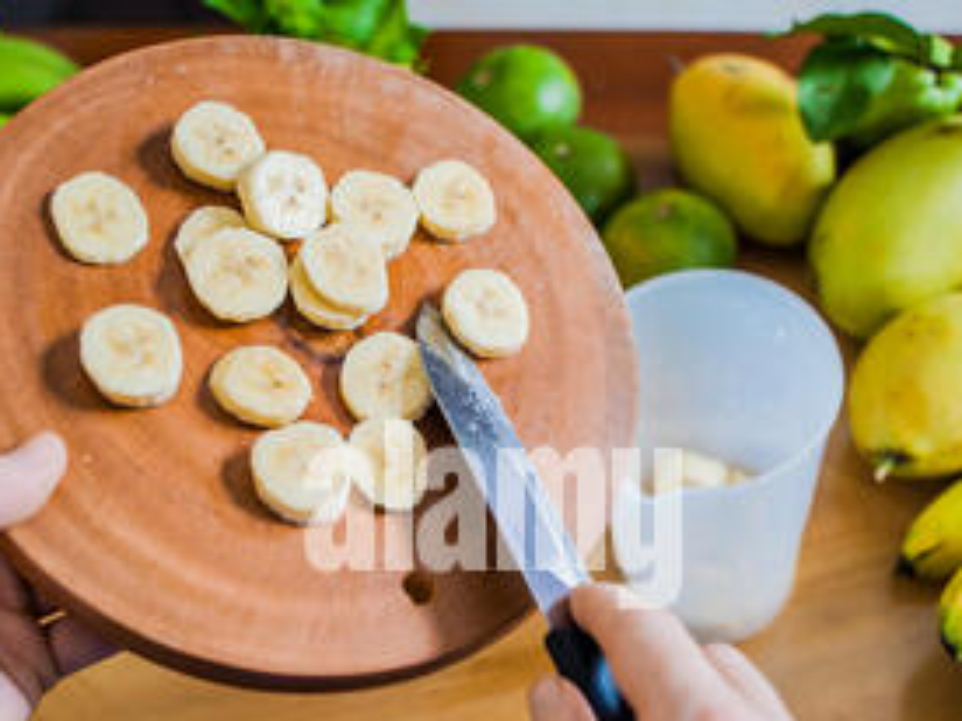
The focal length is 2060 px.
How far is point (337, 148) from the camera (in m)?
0.718
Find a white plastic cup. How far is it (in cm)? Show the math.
Location: (739, 418)
Opposite edges: (711, 638), (739, 274)
Span in the image = √((739 − 711)² + (638 − 274)²) = 365 px
Physical span ≈ 13.7 cm
Depth = focal length × physical span ÷ span in the image = 2060 × 13.7 ÷ 365 = 77.3 cm
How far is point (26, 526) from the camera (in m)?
0.641
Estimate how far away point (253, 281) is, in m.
0.682
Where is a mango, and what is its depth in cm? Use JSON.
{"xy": [921, 218], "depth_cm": 80.7}
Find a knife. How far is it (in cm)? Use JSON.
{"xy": [529, 537], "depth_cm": 65.3}
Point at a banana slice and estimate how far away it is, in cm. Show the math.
Location: (302, 474)
Opposite edges: (267, 432), (337, 516)
Span in the image = √((337 − 267)² + (516 − 432)²) = 109 px
Physical span ≈ 3.5 cm
Depth = focal length × physical span ÷ span in the image = 2060 × 3.5 ÷ 109 = 66.1 cm
